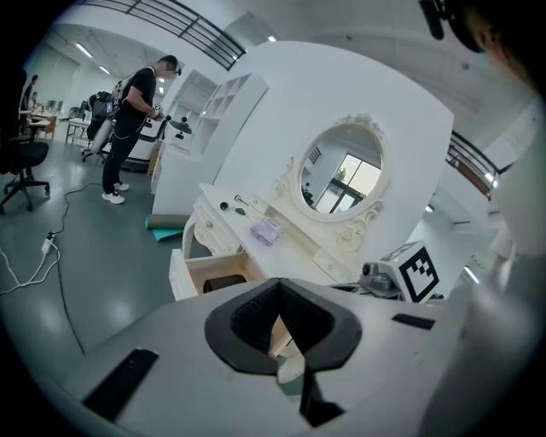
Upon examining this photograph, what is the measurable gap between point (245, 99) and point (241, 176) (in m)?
0.88

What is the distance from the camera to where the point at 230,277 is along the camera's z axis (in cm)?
34.3

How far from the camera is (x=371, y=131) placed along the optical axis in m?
0.54

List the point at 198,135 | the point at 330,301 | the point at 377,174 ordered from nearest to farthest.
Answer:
the point at 330,301 → the point at 377,174 → the point at 198,135

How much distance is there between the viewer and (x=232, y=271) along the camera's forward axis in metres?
0.44

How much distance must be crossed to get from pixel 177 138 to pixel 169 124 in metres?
0.31

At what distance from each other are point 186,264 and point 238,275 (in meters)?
0.15

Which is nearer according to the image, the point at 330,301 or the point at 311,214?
the point at 330,301

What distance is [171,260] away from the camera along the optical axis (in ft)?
0.88

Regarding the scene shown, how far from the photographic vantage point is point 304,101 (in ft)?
2.75

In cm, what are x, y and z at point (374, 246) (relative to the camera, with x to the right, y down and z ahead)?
(49.6, 14.6, 54.7)

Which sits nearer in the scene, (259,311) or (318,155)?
(259,311)

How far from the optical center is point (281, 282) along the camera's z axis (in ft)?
0.32

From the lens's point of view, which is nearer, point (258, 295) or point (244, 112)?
point (258, 295)

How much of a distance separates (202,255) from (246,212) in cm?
83.6

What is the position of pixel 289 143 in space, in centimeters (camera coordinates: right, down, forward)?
(10.7, -55.0, 88.3)

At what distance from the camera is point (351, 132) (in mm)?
643

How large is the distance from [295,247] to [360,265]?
35.1 centimetres

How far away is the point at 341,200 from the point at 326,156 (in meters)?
0.30

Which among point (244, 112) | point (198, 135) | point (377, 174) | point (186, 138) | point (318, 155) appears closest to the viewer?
point (377, 174)

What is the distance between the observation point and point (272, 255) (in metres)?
0.45

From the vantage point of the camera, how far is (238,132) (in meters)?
1.26

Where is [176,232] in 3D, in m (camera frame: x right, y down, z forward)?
(-1.018, 0.158, 1.131)
